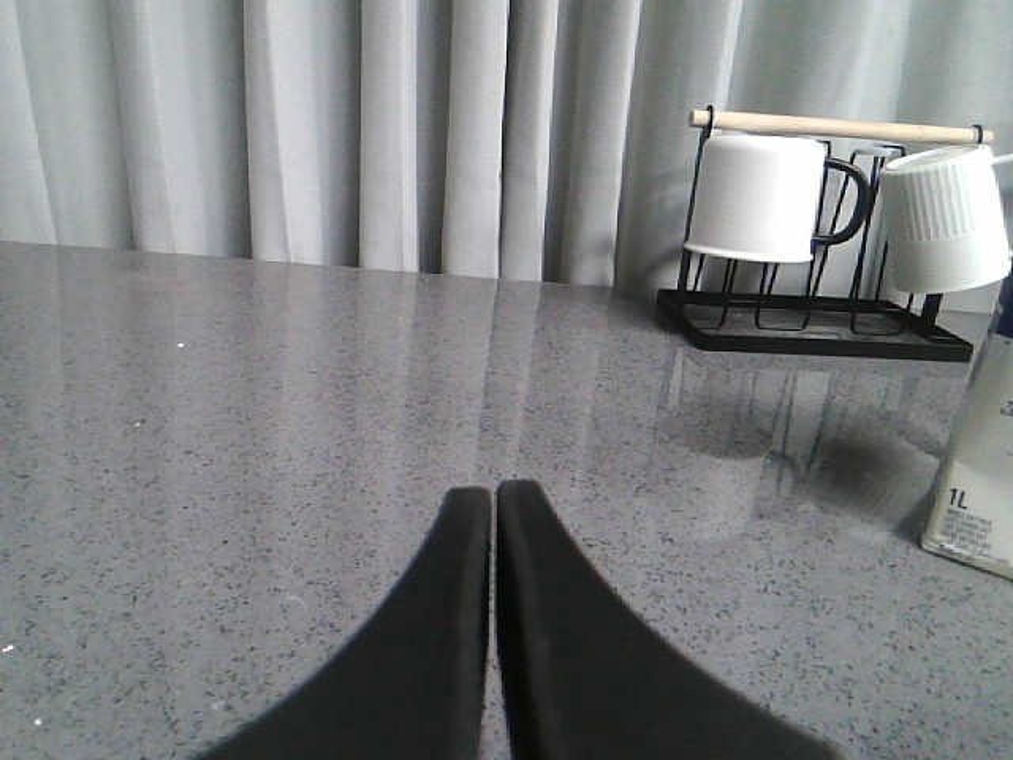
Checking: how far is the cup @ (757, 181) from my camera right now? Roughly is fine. Somewhere near 57 centimetres.
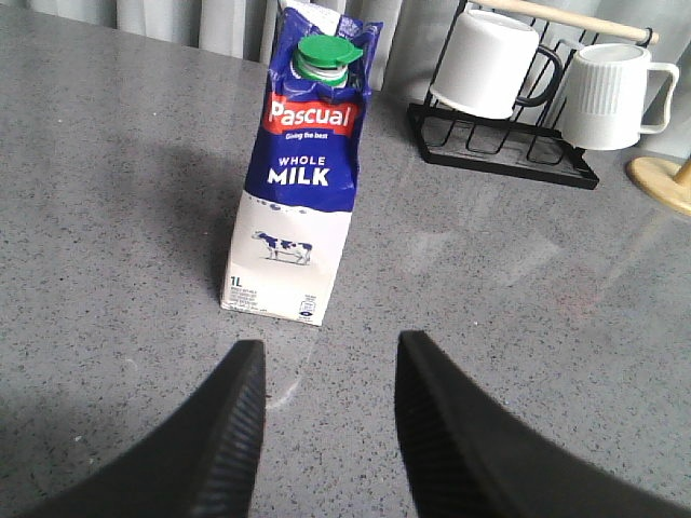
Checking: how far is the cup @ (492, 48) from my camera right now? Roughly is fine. Somewhere near 53 centimetres.
